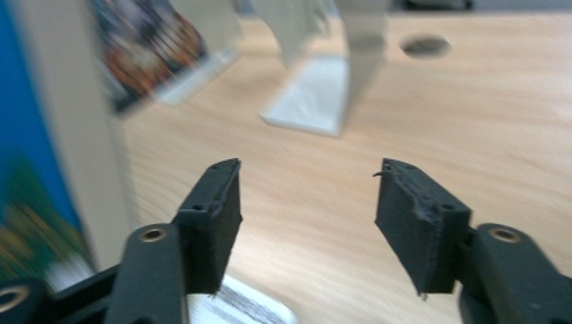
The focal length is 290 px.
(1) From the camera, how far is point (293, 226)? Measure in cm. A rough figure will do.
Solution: About 20 centimeters.
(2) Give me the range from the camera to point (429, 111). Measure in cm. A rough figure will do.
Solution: I'd say 25 centimeters.
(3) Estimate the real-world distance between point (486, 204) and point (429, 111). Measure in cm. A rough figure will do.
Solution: About 10 centimeters apart.
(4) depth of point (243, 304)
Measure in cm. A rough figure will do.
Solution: Maybe 16 centimeters.
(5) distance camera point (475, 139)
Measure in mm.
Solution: I'd estimate 219 millimeters.
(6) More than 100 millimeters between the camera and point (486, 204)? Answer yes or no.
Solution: yes
